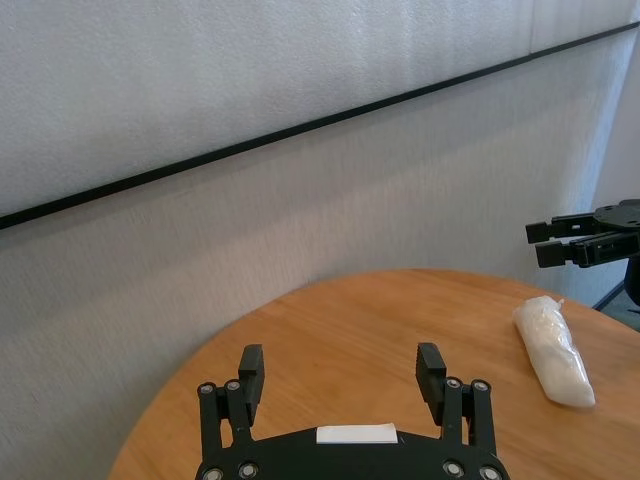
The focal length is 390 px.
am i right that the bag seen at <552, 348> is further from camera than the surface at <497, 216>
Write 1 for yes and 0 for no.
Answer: 0
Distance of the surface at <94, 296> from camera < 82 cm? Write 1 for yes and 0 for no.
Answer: 1
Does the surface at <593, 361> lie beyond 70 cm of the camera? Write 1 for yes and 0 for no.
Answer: 0
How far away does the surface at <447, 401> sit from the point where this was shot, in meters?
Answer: 0.133 m
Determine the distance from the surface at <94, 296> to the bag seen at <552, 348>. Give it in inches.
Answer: 19.8 in
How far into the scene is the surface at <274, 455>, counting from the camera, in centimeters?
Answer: 10.4 cm
